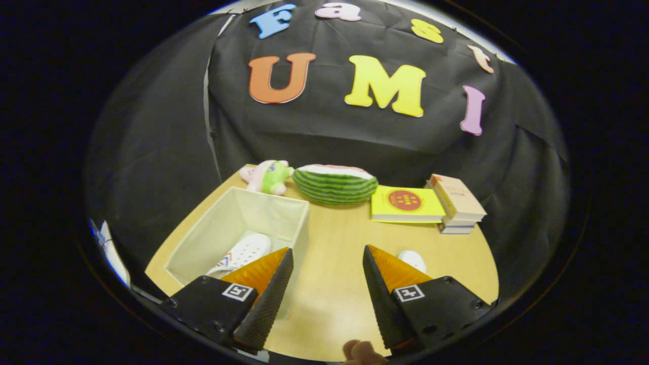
**How long is it, the green striped plush toy at (x=336, y=185) in m?**
0.279 meters.

**What's the 3D distance the storage box at (x=246, y=213) to the yellow book at (x=402, y=204) in m?**
0.495 meters.

**How far is it from the green striped plush toy at (x=336, y=185) over to the white canvas shoe at (x=411, y=257) in m?**
0.327 meters.

**Depth estimate for the green striped plush toy at (x=336, y=185), please. Measure in m.**
0.498 meters.

